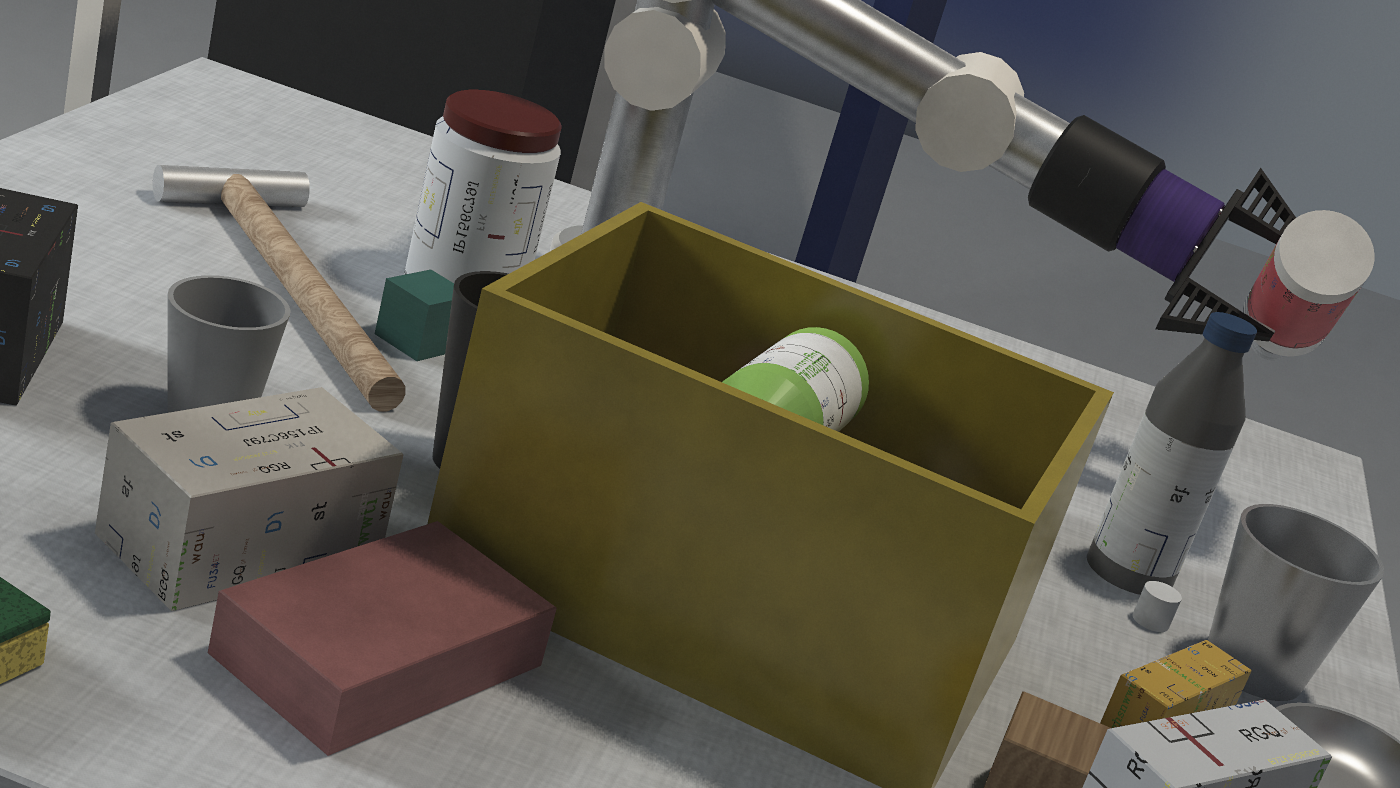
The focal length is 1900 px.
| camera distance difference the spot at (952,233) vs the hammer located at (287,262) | 355 centimetres |
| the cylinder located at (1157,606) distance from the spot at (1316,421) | 333 centimetres |
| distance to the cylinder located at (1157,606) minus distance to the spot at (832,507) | 26 centimetres |
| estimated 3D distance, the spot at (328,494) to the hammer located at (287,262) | 35 centimetres |
